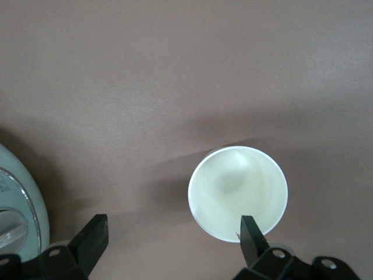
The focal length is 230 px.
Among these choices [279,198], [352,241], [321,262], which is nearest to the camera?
[321,262]

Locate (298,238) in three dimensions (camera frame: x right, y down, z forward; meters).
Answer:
(0.129, 0.112, 0.261)

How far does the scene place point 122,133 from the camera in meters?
0.26

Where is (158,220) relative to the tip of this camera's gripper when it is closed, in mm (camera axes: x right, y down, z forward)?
(-24, 30, 102)

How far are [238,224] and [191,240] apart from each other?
89mm

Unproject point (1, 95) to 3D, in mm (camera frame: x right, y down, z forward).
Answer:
(-216, -54, 258)

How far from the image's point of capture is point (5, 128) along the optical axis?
262mm

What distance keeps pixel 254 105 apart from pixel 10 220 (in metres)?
0.26

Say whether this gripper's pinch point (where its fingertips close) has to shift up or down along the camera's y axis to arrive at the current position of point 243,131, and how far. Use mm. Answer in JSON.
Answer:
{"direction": "up", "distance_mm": 74}

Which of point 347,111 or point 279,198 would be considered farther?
point 347,111

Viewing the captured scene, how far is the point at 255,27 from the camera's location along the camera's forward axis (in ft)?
0.79

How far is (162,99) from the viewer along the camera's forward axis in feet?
0.83

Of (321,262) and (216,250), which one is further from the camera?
(216,250)

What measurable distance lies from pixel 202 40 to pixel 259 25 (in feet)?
0.21

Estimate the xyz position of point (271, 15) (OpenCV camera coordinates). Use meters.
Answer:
(0.088, -0.136, 0.239)

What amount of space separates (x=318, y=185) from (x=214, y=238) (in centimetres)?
13.5

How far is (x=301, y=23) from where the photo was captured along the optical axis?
238 mm

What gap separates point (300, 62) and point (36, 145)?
313 mm

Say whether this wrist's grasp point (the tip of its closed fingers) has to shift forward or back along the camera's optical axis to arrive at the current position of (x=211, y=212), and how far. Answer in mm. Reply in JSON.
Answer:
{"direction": "forward", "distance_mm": 50}

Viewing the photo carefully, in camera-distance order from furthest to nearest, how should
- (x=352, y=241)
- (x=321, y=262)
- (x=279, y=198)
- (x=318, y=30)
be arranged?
(x=352, y=241) > (x=318, y=30) > (x=279, y=198) > (x=321, y=262)

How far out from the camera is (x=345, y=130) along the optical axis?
24.7cm

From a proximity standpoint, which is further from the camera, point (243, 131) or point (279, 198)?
point (243, 131)

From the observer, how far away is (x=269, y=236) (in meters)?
0.26

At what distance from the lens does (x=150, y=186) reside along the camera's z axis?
26.2cm

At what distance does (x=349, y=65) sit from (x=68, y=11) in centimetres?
31.1

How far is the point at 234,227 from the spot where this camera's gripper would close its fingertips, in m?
0.06

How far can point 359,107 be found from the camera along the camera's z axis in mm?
244
